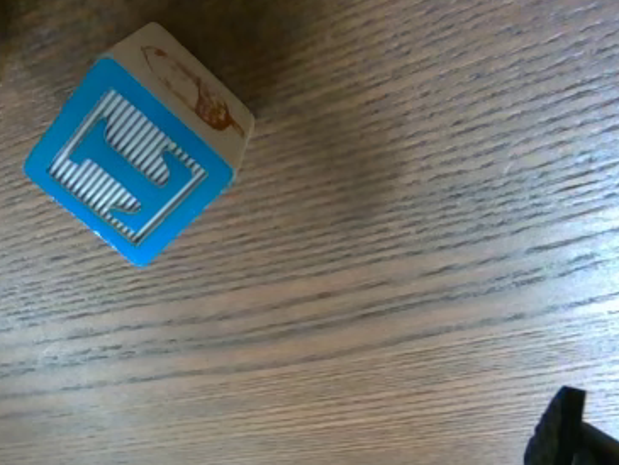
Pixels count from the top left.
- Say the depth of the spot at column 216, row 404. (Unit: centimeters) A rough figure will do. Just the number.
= 17
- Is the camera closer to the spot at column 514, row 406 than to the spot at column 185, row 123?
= no
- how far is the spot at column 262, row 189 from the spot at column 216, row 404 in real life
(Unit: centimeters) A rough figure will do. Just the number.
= 8
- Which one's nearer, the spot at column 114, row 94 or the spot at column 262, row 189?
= spot at column 114, row 94
